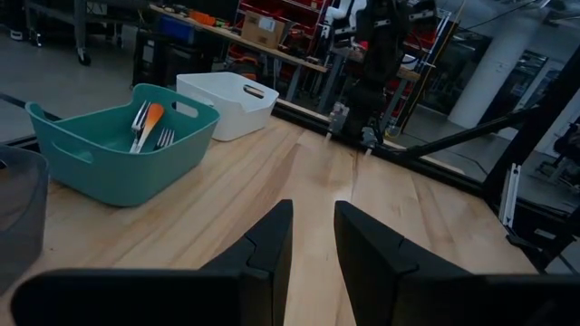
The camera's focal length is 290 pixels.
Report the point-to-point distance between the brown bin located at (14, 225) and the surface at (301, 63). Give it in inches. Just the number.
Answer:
106.4
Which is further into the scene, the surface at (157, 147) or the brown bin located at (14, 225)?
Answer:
surface at (157, 147)
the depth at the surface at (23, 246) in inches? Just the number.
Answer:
8.8
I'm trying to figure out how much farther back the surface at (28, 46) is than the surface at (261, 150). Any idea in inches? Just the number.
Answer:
97.6
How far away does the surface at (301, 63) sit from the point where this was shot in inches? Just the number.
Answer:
106.6
